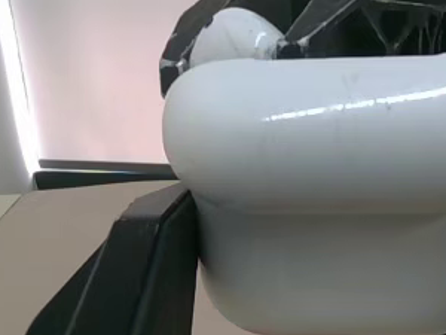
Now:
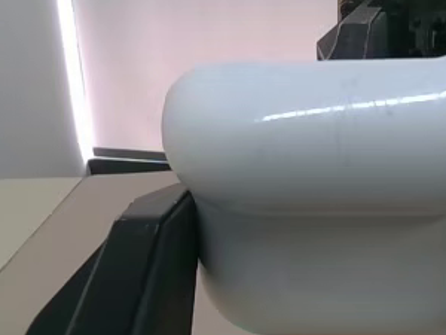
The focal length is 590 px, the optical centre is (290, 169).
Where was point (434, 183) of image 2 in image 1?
moved
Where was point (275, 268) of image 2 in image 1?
moved
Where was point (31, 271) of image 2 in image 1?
out of view
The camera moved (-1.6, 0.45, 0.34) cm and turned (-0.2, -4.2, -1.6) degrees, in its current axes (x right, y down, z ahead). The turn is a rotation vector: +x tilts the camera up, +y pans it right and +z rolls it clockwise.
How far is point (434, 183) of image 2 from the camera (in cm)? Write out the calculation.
Same point in image 1: it moved, so can't triangulate
Depth ≈ 7.9 cm
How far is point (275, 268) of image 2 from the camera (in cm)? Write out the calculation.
Same point in image 1: it moved, so can't triangulate
Depth ≈ 9.4 cm
